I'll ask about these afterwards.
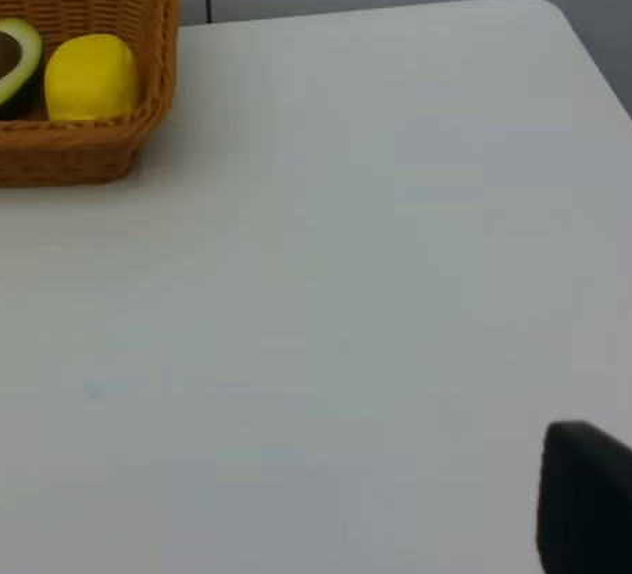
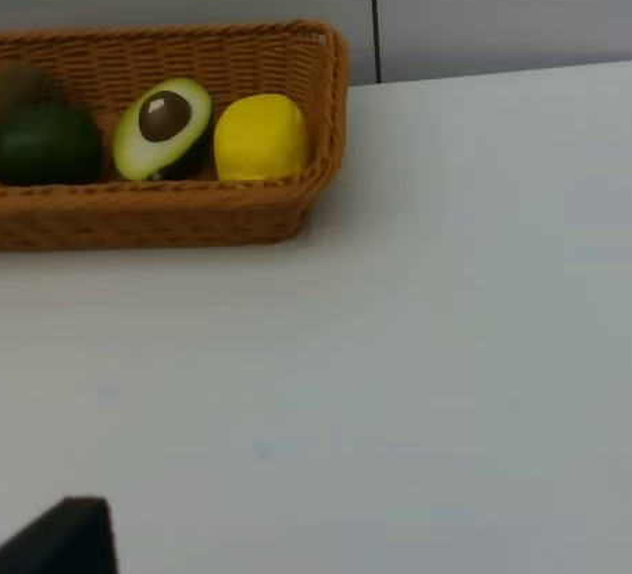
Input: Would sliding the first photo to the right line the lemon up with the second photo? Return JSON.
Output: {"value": "yes"}
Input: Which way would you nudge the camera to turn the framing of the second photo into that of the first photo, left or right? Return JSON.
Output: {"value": "right"}
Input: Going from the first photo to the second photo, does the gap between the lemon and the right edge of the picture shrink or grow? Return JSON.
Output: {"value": "shrink"}
